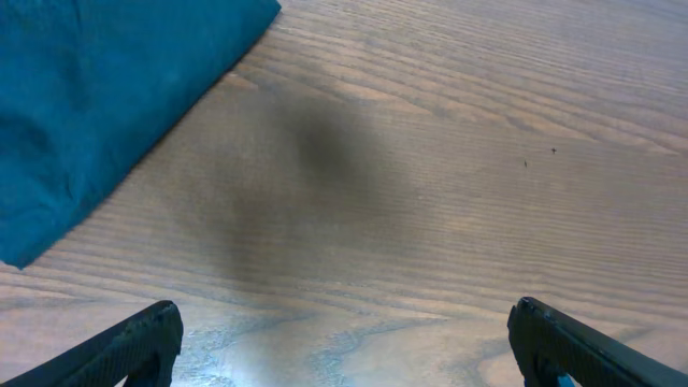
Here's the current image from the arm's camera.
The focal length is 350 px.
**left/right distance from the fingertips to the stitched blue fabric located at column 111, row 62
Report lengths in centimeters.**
Roughly 16.7 centimetres left.

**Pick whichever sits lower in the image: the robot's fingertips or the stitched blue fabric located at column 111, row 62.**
The robot's fingertips are lower in the image.

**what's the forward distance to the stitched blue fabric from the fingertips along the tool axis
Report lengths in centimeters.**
18.9 centimetres along the approach axis.

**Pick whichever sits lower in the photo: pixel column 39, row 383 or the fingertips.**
Pixel column 39, row 383 is lower in the photo.

